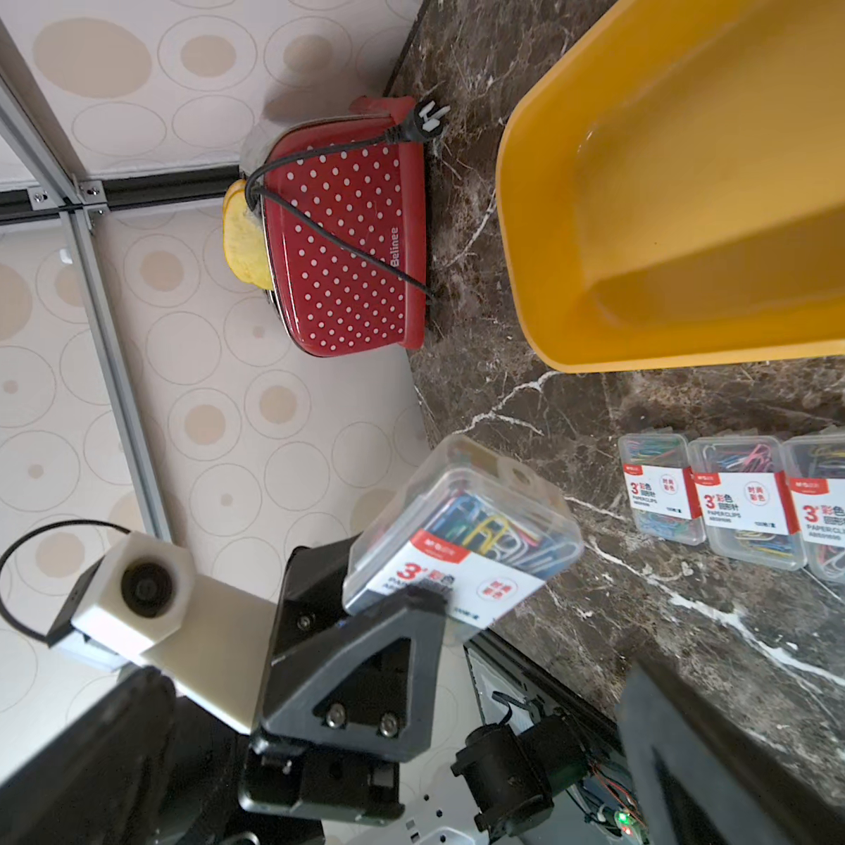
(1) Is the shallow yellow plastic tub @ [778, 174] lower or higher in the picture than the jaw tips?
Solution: Higher.
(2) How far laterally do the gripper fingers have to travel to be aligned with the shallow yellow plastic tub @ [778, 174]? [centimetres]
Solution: 18.6 centimetres to the right.
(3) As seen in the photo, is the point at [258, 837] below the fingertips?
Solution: Yep.
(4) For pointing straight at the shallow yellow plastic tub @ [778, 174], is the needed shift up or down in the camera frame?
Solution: Up.
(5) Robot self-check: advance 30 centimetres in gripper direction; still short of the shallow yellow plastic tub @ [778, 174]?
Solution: Nope.
